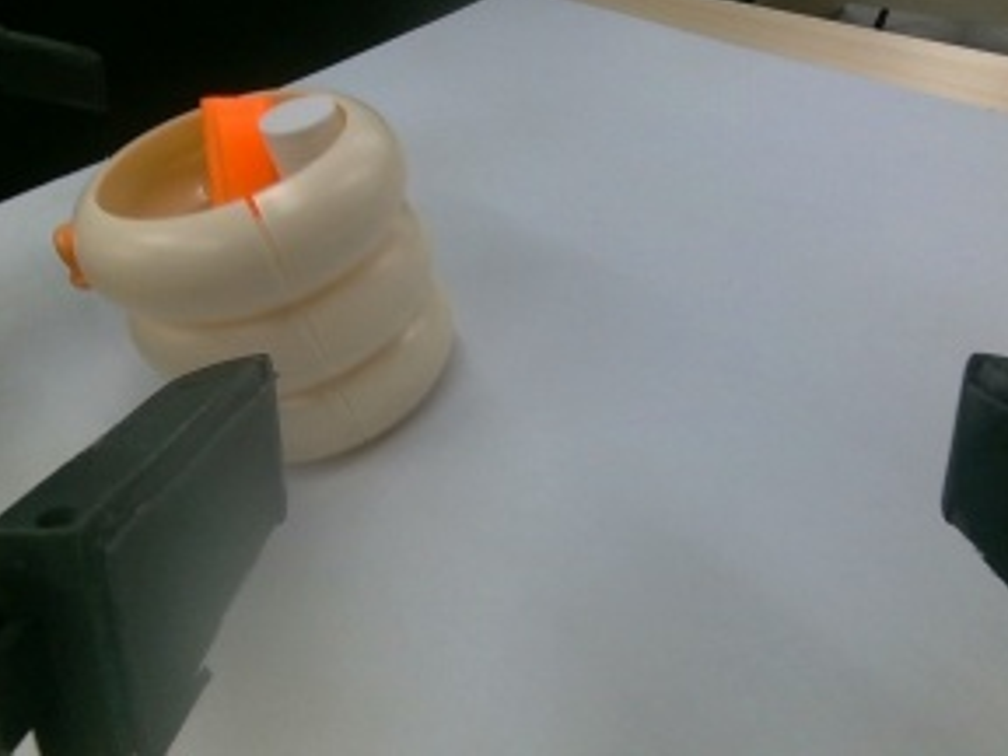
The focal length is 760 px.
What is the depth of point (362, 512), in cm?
24.4
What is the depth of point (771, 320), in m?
0.277
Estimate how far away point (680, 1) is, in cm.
58.2
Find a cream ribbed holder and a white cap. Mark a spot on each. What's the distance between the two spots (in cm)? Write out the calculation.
Cream ribbed holder: at (264, 267), depth ≈ 20.5 cm
White cap: at (302, 120), depth ≈ 23.8 cm
Difference across the image ≈ 4.9 cm
Depth difference = 23.8 - 20.5 = 3.3 cm
Distance = √(difference across the image² + depth difference²) = √(4.9² + 3.3²) = 5.9 cm
